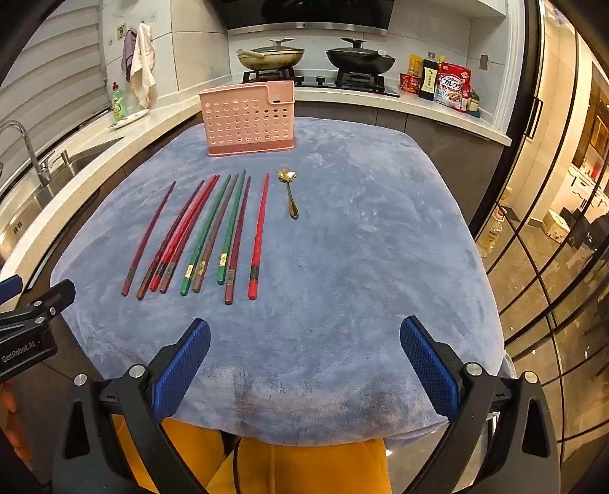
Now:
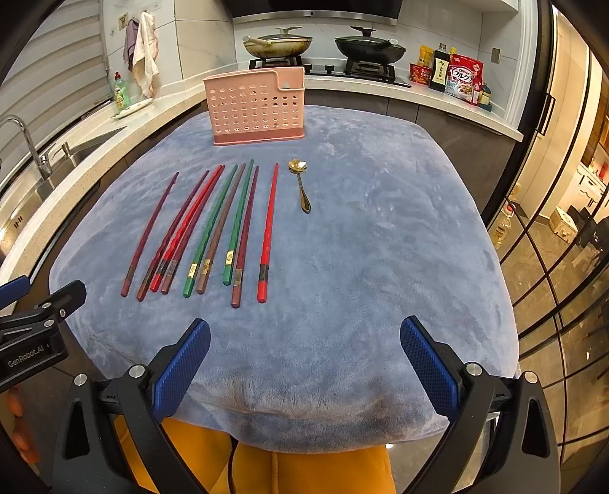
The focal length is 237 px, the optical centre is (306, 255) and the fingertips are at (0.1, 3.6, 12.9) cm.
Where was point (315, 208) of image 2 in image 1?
[302, 214]
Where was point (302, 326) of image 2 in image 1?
[289, 320]
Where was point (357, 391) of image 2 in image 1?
[340, 380]
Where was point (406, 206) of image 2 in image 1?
[389, 210]
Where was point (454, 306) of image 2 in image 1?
[435, 301]
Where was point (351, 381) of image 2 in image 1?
[334, 369]
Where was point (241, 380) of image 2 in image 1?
[232, 370]
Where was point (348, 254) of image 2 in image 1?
[332, 255]
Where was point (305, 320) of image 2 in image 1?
[291, 314]
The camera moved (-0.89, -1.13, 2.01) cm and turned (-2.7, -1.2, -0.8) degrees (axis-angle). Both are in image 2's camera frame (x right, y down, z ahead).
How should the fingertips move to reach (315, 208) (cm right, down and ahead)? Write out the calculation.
In image 1: (302, 214)
Lens distortion: small
With the camera's turn undone = (302, 214) rotated by (2.7, 1.2, 0.8) degrees = (308, 202)
Parallax in x = 308 - 315 = -7 px, too small to triangulate
Estimated depth ≈ 29.3 cm
Right of the camera = (x - centre x) * depth / focal length = (315 - 306) * 29.3 / 237 = 1.1 cm
Down from the camera = (y - centre y) * depth / focal length = (208 - 255) * 29.3 / 237 = -5.8 cm
Offset = (right, down, depth) - fingertips = (1.1, -5.8, 29.3) - (0.1, 3.6, 12.9) = (1.0, -9.4, 16.4) cm
Between the fingers? no
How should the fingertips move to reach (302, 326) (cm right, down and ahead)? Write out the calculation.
In image 1: (289, 320)
Lens distortion: small
With the camera's turn undone = (289, 320) rotated by (2.7, 1.2, 0.8) degrees = (293, 308)
Parallax in y = 308 - 326 = -18 px
Pixels from centre = 308 - 255 = 53 px
Depth = (focal length * move down - pixels from centre * move ahead) / parallax = (237 * (-1.13) - 53 * 2.01) / (-18) = (-267.81 - 106.53) / (-18) = -374.34 / (-18) = 20.8 cm
Right of the camera ≈ -0.3 cm
Down from the camera ≈ 6.5 cm
Offset = (right, down, depth) - fingertips = (-0.3, 6.5, 20.8) - (0.1, 3.6, 12.9) = (-0.4, 2.9, 7.9) cm
Between the fingers? no
